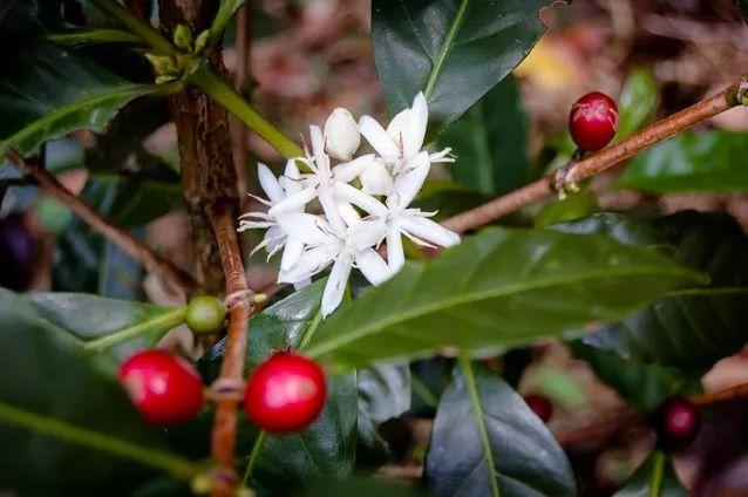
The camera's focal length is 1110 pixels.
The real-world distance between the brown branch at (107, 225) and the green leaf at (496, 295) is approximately 0.119 m.
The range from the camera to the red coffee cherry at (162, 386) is 0.167 m.
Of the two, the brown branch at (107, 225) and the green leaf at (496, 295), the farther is the brown branch.
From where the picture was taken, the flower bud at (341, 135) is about 0.222 m away.
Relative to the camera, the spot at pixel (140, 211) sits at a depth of 0.321 m.
